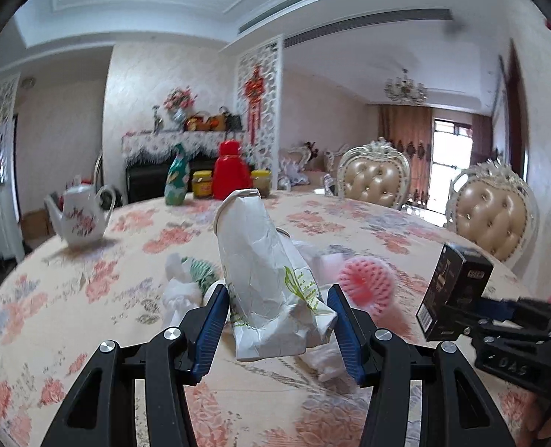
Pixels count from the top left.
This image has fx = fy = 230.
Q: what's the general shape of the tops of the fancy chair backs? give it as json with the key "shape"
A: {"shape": "rounded"}
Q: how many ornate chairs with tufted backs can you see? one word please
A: two
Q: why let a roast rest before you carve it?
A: so it keeps its juices
Q: i need the depth for the spot at pixel (375, 167)
[meters]
A: 1.37
Q: quick q: the spot at pixel (301, 59) under 2 m from the cam?
A: no
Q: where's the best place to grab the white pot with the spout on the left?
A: by its handle
